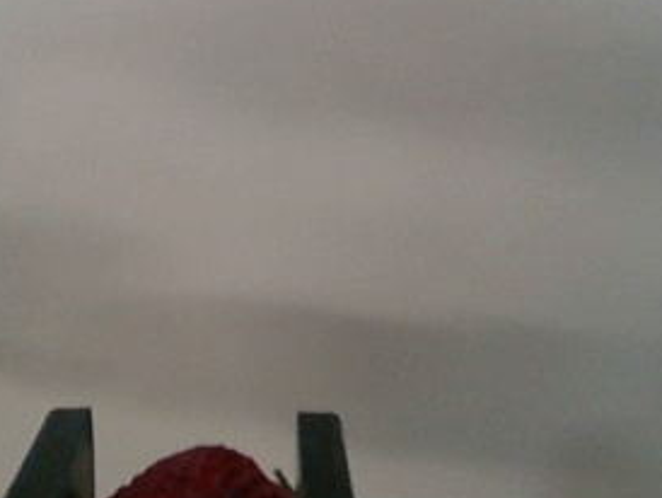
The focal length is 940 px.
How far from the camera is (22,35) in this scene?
207 mm

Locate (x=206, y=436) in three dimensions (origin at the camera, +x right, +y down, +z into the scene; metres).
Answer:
(-0.032, 0.048, 0.247)

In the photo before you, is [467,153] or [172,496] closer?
[172,496]

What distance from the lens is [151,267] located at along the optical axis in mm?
229

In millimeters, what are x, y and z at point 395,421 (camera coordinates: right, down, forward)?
(16, 43, 245)

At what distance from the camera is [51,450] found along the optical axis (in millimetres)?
146

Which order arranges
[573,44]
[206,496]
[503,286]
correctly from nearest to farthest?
[206,496] < [573,44] < [503,286]

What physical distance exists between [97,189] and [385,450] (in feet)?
0.32

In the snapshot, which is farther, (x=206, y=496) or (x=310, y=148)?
(x=310, y=148)

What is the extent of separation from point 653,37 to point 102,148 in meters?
0.13

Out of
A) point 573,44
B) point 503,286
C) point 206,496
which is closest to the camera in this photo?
point 206,496

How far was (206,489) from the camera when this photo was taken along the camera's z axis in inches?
5.98

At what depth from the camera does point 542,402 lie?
243 millimetres

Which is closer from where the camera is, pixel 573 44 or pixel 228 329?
pixel 573 44

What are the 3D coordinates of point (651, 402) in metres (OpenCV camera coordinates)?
(0.078, 0.037, 0.243)

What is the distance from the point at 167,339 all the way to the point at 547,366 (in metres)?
0.09

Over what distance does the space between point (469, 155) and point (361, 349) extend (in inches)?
2.19

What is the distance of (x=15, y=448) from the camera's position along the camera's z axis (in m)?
0.25

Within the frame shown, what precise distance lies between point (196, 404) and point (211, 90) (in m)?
0.08

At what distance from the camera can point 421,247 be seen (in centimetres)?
22.7

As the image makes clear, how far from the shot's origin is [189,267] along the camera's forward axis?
0.23 meters

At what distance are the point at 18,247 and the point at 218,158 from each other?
5.5cm

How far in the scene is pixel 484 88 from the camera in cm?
21.3
